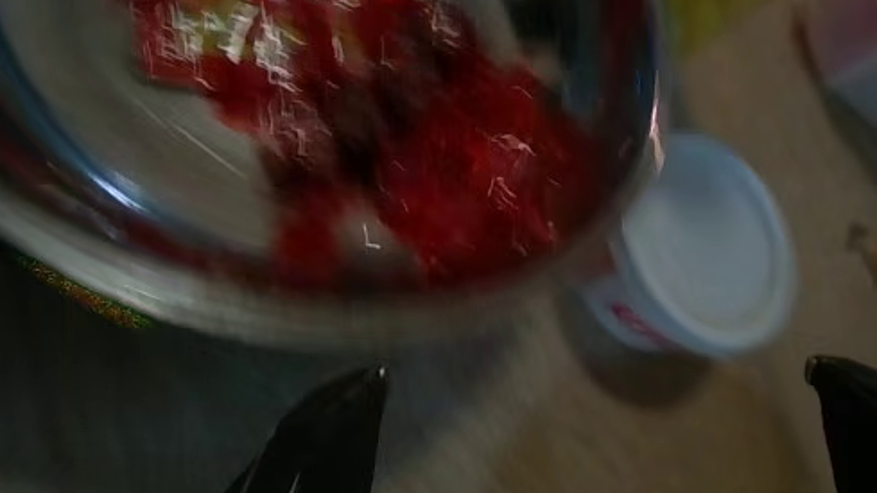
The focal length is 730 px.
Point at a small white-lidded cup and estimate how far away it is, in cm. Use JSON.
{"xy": [702, 280], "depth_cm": 21.8}
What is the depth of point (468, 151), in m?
0.190
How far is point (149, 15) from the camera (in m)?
0.169
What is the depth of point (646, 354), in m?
0.249
